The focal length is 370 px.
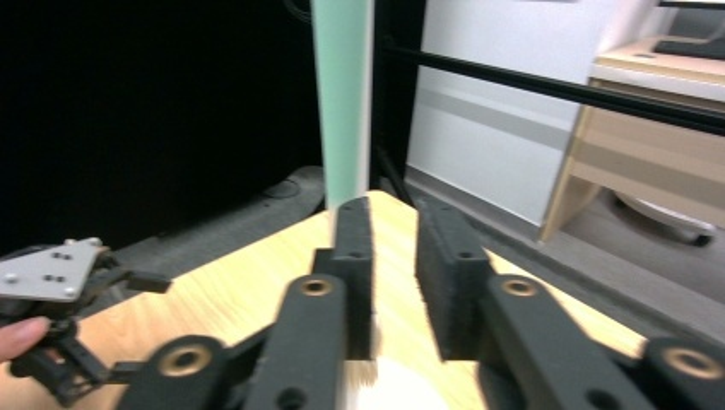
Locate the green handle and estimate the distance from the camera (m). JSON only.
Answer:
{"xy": [342, 94], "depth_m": 0.134}

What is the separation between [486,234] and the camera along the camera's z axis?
1.561 m

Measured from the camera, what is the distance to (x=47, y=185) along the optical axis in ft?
3.527

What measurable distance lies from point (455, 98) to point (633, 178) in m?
0.712

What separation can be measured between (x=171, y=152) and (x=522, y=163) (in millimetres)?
1303

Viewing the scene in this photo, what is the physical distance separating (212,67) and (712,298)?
73.74 inches

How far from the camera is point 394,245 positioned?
590mm

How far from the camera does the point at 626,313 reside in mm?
1212

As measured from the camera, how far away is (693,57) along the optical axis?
1131 mm

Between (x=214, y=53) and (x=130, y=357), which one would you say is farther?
(x=214, y=53)

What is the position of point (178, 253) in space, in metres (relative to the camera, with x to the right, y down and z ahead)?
(-0.686, 0.185, 1.389)

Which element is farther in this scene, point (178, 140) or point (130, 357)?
point (178, 140)

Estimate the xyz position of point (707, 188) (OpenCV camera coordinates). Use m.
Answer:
(1.016, -0.046, 1.086)

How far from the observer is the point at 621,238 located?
1539mm

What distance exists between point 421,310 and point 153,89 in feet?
3.633

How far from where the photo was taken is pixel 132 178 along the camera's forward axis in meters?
1.229

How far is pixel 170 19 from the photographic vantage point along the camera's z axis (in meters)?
1.096

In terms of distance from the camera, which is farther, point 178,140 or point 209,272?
point 178,140
